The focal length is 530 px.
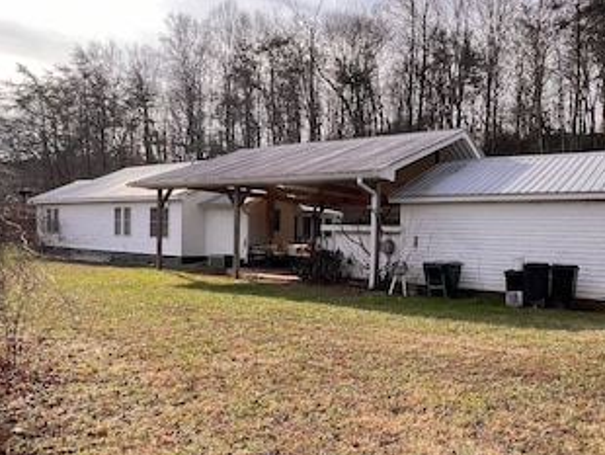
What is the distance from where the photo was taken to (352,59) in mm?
29035

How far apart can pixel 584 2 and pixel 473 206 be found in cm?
1684

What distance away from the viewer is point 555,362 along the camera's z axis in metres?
5.50

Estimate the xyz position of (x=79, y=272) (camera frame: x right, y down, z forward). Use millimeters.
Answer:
(-6267, 1373, 16589)

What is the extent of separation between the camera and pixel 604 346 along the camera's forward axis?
623 centimetres

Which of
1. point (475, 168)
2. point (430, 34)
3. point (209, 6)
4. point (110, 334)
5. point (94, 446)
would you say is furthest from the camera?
point (209, 6)

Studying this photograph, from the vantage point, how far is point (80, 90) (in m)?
35.3

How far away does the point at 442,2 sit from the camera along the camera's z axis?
87.9ft

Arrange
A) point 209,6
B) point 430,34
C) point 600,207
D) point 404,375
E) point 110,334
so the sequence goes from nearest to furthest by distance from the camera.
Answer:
point 404,375
point 110,334
point 600,207
point 430,34
point 209,6

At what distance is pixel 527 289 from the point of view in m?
10.0

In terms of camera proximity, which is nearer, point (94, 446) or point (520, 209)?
point (94, 446)

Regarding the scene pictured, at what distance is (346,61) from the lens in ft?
95.2

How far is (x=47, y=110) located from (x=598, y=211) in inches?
1291

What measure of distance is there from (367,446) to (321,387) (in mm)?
1364

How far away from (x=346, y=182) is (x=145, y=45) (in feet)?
86.9

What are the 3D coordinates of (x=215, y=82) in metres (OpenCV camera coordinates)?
(-4.76, -8.37, 33.20)

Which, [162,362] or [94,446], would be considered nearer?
[94,446]

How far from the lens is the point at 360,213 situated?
17258 mm

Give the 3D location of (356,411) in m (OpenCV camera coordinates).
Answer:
(0.45, 1.49, 4.19)

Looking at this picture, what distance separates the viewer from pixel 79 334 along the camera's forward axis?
285 inches

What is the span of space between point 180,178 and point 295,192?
10.5ft

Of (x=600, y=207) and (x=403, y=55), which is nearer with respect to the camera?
(x=600, y=207)

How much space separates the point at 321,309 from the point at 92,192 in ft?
55.9
